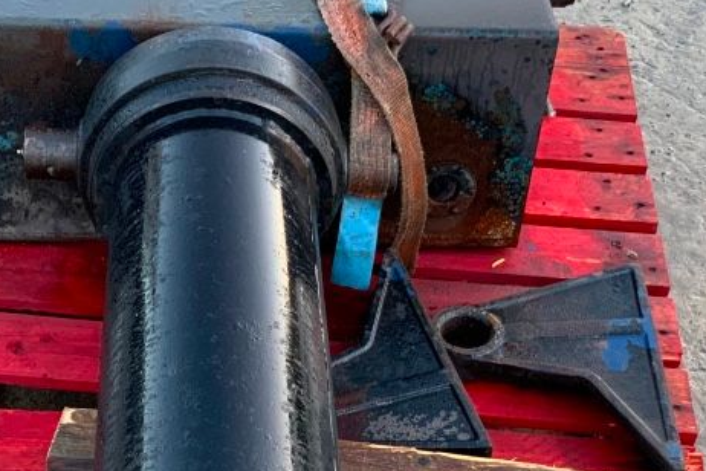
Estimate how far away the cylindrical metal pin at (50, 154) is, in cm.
183.3
